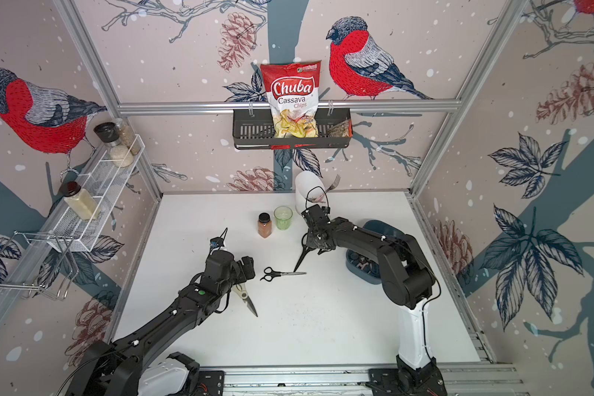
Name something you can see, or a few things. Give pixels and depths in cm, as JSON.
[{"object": "yellow liquid glass bottle", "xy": [80, 201], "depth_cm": 67.3}, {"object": "brown spice jar", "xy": [265, 222], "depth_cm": 100.5}, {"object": "clear glass jar", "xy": [127, 134], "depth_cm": 86.3}, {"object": "black lid spice grinder", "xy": [108, 133], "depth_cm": 78.7}, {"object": "chrome wire rack", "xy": [49, 266], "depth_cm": 70.0}, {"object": "green translucent cup", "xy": [283, 215], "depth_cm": 109.0}]
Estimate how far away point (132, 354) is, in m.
0.439
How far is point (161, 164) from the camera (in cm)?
116.6
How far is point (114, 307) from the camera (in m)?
0.944
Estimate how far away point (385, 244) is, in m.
0.588
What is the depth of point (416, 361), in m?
0.626
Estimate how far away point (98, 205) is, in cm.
69.8
